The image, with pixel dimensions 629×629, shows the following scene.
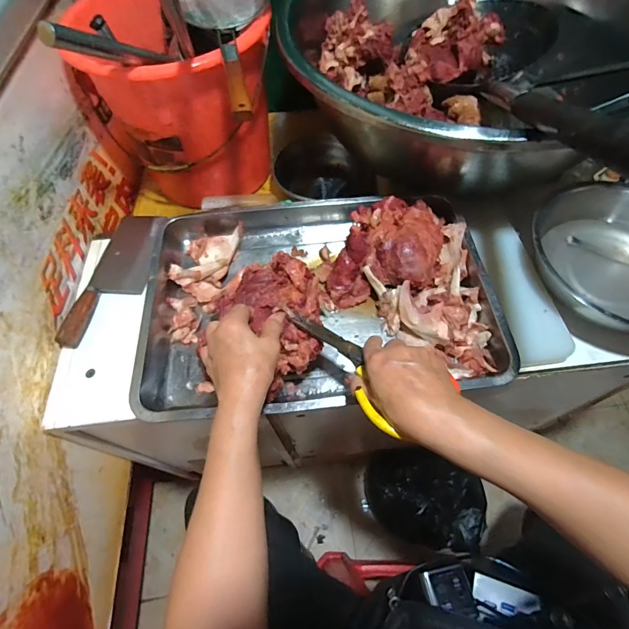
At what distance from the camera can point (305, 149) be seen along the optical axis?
2.780 feet

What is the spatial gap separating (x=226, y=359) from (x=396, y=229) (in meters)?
0.32

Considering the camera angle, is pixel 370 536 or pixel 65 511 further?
pixel 370 536

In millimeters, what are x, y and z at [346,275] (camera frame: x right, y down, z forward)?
(49, -59, 546)

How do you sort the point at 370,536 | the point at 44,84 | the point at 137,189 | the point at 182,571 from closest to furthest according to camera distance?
the point at 182,571, the point at 44,84, the point at 137,189, the point at 370,536

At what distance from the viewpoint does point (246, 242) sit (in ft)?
2.09

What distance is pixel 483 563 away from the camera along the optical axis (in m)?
0.97

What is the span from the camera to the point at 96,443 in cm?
65.8

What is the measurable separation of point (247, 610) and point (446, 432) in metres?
0.21

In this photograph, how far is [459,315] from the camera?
512 mm

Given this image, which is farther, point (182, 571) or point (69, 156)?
point (69, 156)

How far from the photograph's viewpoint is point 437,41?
2.428 ft

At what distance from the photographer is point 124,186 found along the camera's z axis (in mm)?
873

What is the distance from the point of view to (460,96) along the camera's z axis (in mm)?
692

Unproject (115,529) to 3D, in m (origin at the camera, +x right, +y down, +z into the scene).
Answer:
(-0.364, 0.393, 0.685)

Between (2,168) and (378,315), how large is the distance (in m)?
0.58

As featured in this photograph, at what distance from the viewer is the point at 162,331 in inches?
21.59

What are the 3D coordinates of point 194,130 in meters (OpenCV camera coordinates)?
(-0.218, -0.336, 0.667)

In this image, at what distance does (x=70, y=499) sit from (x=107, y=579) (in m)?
0.19

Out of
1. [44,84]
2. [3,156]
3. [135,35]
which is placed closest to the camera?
[3,156]

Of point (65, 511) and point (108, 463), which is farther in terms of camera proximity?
point (108, 463)

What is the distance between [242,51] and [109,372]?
1.796 feet

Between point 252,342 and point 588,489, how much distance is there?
1.032 feet
